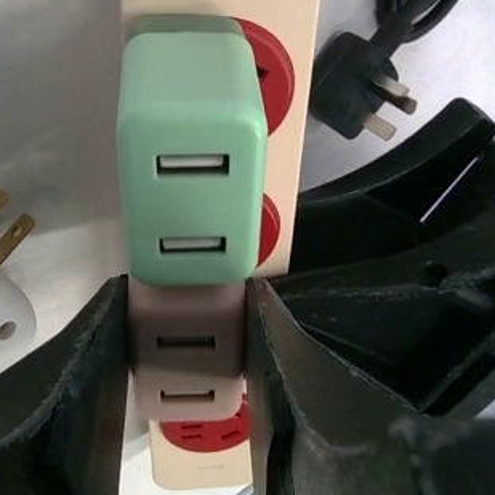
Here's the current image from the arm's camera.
<question>Check the length of the teal adapter.</question>
<answer>2.1in</answer>
<question>Hey, how wide's the teal adapter?</question>
<answer>1.0in</answer>
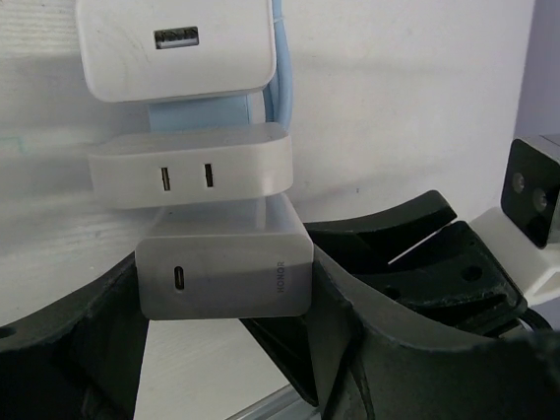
<question>Check the length of the white rectangular charger block at [221, 164].</question>
<answer>2.3in</answer>
